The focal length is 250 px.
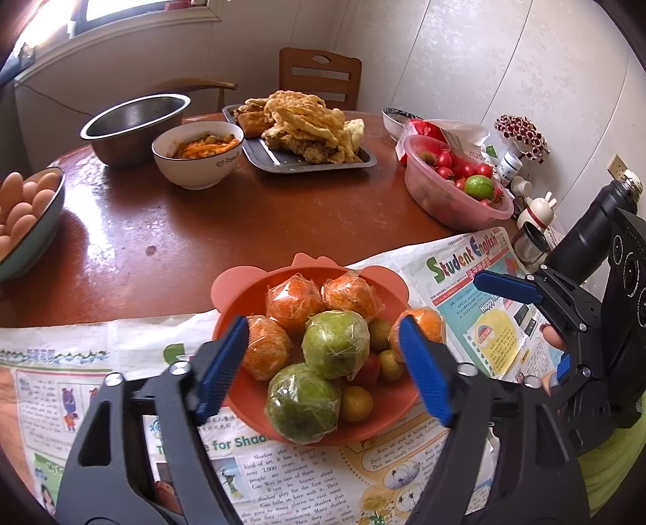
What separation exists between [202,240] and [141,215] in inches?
3.57

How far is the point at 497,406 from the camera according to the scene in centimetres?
6.3

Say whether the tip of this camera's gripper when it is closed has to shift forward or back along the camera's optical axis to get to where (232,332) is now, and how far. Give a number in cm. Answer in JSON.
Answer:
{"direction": "back", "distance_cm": 3.5}

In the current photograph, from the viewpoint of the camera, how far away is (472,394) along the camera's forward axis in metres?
0.062

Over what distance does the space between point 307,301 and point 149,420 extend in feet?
0.475

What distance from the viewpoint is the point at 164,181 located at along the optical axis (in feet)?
0.866

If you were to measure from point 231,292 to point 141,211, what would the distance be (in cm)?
17.4

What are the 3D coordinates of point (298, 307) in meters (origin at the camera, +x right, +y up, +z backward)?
(-0.016, -0.032, -0.160)

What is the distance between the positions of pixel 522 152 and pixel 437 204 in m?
0.504

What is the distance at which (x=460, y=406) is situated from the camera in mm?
61

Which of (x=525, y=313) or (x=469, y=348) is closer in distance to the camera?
(x=469, y=348)

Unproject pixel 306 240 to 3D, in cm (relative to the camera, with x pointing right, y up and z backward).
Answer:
(-1.7, 1.9, -25.5)

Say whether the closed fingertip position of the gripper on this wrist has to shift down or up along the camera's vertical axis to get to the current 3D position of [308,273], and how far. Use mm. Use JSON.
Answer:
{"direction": "up", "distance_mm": 23}

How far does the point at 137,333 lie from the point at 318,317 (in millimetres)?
140

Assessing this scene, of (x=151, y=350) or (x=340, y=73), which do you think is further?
(x=340, y=73)

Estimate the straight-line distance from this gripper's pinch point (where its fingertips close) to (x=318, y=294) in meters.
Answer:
0.046

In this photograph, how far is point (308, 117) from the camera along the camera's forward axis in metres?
0.325

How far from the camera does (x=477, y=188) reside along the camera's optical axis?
0.298 metres

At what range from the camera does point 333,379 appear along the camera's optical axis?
0.444 ft

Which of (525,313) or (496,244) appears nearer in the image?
(525,313)

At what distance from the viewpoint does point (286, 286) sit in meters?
0.169

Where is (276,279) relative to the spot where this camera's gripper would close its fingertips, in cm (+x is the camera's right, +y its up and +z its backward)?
(-3.5, 1.9, -5.6)

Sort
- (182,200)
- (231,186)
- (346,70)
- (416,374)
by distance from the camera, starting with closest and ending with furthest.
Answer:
(416,374), (182,200), (231,186), (346,70)

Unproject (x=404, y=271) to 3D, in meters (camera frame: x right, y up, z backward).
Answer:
(0.086, -0.013, -0.253)

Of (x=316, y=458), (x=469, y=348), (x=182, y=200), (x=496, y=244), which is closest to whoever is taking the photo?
(x=316, y=458)

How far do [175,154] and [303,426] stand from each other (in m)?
0.329

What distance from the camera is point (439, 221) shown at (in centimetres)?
33.5
